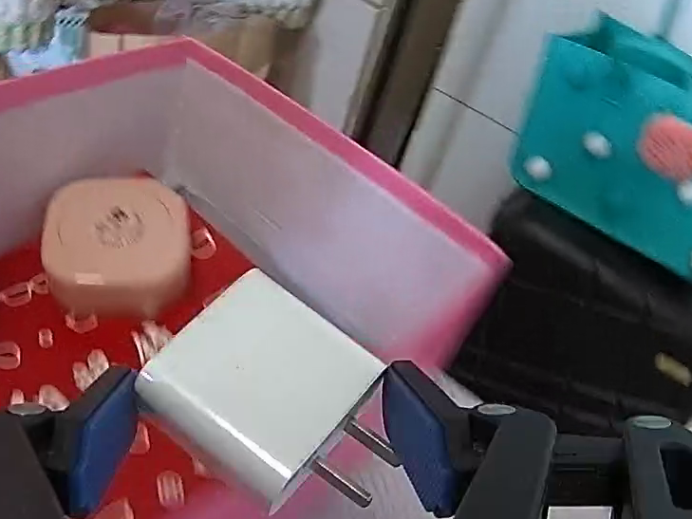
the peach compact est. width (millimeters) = 74
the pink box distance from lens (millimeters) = 323
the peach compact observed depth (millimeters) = 333
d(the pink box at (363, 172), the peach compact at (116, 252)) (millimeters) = 122
